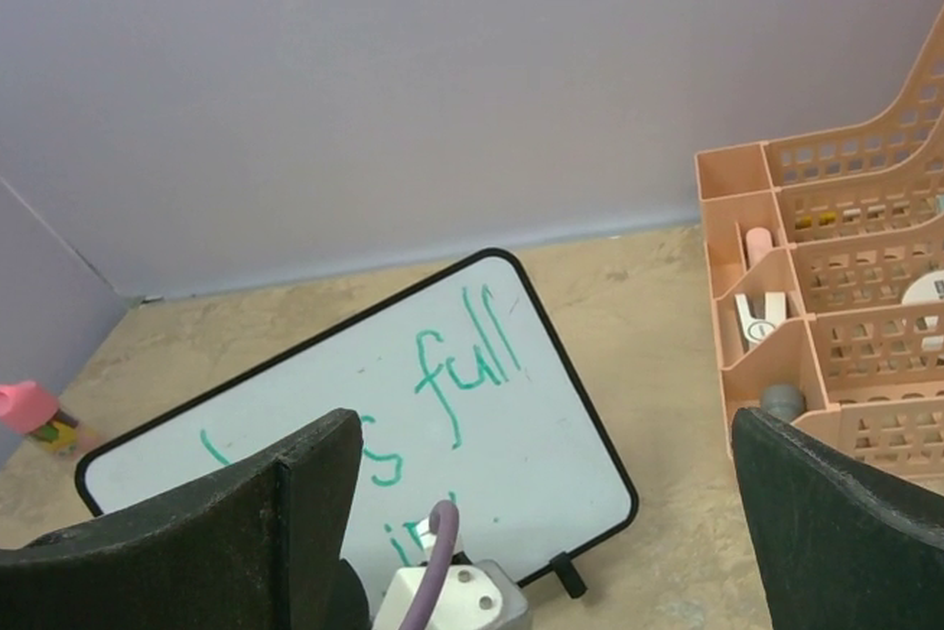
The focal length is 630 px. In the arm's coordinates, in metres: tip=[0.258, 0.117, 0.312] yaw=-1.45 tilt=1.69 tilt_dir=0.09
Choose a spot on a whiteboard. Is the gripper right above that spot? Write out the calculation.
Whiteboard: pixel (445, 361)
Going straight down, the gripper lands: below the picture
Offset right in the picture ≈ -0.105 m
Offset up in the picture ≈ 0.185 m
Picture right, in the arm's axes = (cos(yaw), sin(yaw)) = (cos(-1.45), sin(-1.45)) = (0.121, -0.993)
Picture up, in the arm's axes = (-sin(yaw), cos(yaw)) = (0.993, 0.121)
Move = offset right × picture right + offset up × picture up = -0.105 × (0.121, -0.993) + 0.185 × (0.993, 0.121) = (0.171, 0.127) m
New position = tip + move = (0.258, 0.117) + (0.171, 0.127) = (0.429, 0.244) m
Length of the move = √(0.171² + 0.127²) = 0.213 m
Lined up (within 0.02 m)? 0.213 ≥ 0.02, so no
